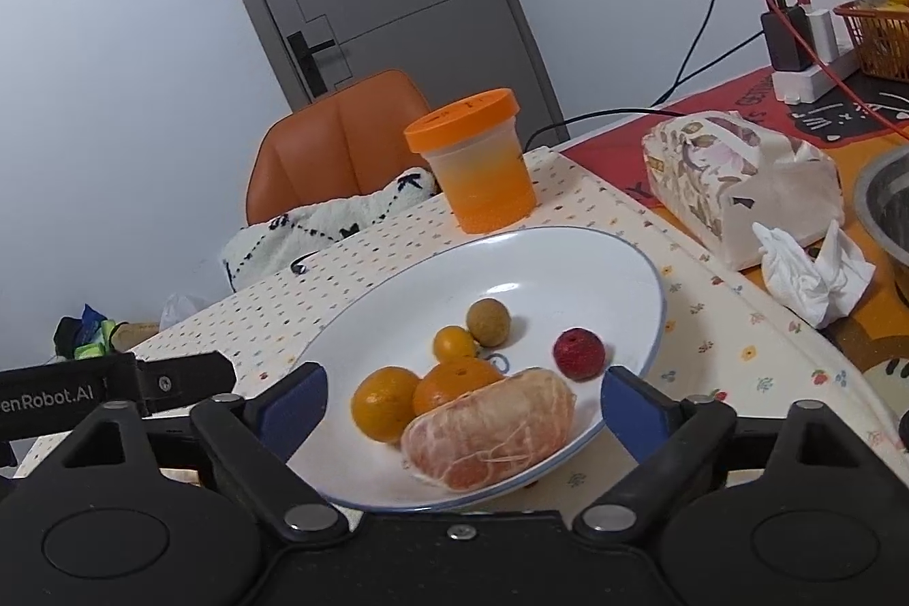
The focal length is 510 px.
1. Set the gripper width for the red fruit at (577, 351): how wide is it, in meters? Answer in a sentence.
The width across the red fruit at (577, 351) works out to 0.023m.
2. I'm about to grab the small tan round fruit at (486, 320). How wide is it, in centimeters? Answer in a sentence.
A grasp on the small tan round fruit at (486, 320) requires a jaw opening of about 2.3cm.
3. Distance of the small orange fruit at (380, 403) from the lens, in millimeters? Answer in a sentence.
Measured from the camera, the small orange fruit at (380, 403) is 222mm away.
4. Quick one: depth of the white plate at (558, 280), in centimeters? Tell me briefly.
The white plate at (558, 280) sits 28.6cm from the camera.
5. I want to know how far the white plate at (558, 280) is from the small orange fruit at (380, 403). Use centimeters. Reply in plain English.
Straight-line distance, the white plate at (558, 280) to the small orange fruit at (380, 403): 12.3cm.
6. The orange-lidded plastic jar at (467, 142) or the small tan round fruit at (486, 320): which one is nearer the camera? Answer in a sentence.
In the depth comparison of the orange-lidded plastic jar at (467, 142) and the small tan round fruit at (486, 320), the closer one is the small tan round fruit.
